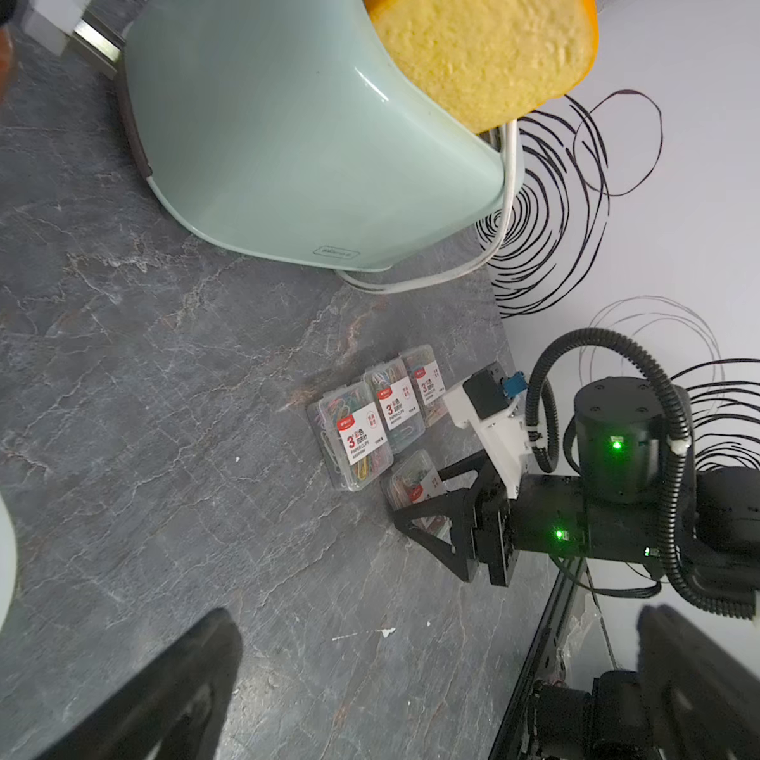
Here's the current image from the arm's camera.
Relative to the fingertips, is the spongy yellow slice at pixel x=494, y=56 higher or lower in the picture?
higher
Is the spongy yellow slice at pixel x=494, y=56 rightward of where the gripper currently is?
yes
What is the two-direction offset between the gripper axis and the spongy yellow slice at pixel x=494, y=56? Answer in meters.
right: 0.028 meters, then up: 0.128 meters
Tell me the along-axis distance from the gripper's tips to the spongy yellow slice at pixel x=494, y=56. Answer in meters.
approx. 0.190 meters
